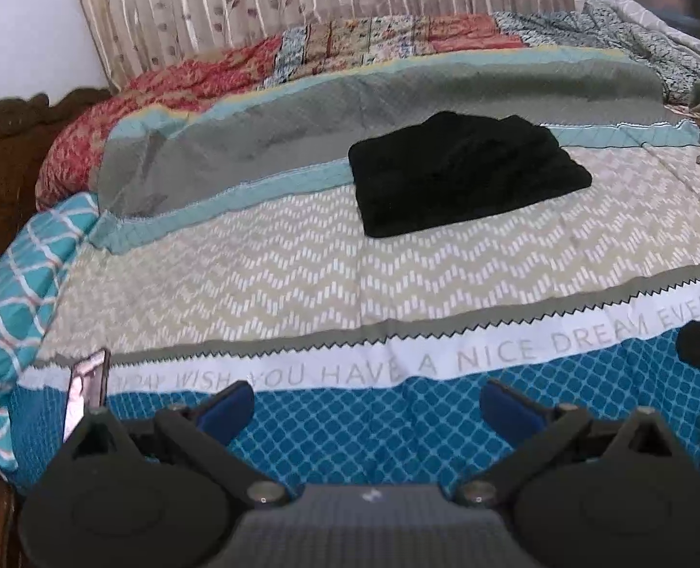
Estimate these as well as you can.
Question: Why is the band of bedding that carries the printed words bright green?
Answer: The band carrying the printed words is white, not bright green.

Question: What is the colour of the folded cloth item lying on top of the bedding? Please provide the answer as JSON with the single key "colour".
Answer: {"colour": "black"}

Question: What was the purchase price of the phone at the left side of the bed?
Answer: The price of the phone cannot be determined from the photo.

Question: dist the point at 644,446 to the point at 128,247, in centimetres?
Answer: Around 75.8 cm.

Question: Can you see whether the spot @ 464,172 or the point at 644,446 is farther from the camera?
Answer: The spot @ 464,172 is further.

Question: Depth of the point at 128,247 minus depth of the point at 210,322, in centimetres?
Answer: About 24.6 cm further away.

Question: Need depth of the phone @ 86,389 from the camera. (in centimetres)
Answer: 33.6 cm.

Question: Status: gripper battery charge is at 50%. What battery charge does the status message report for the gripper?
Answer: 50%

